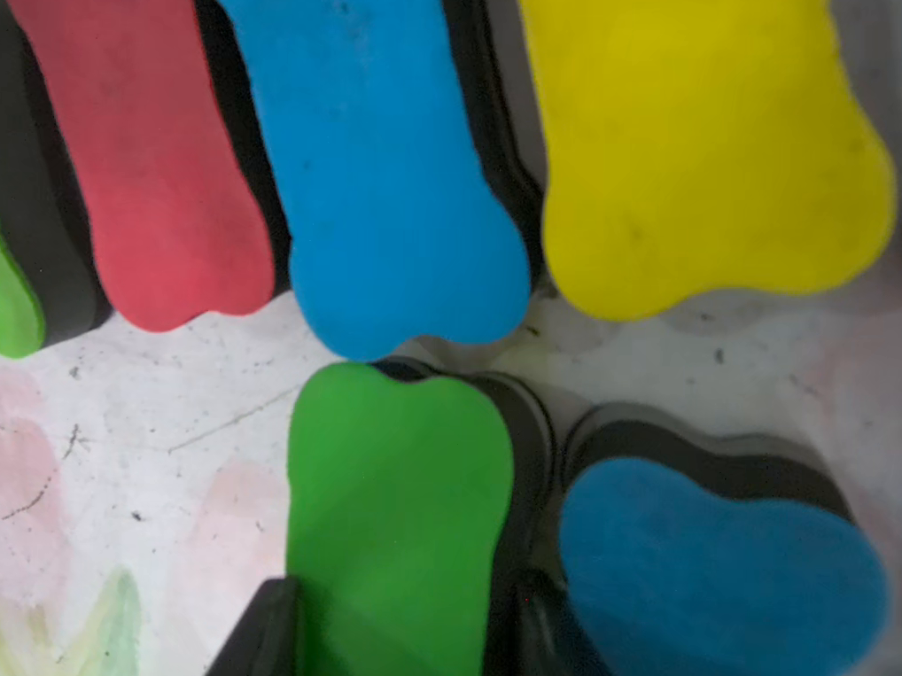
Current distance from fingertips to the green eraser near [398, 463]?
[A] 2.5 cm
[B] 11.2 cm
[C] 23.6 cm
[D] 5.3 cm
A
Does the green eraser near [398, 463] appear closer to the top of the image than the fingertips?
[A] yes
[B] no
A
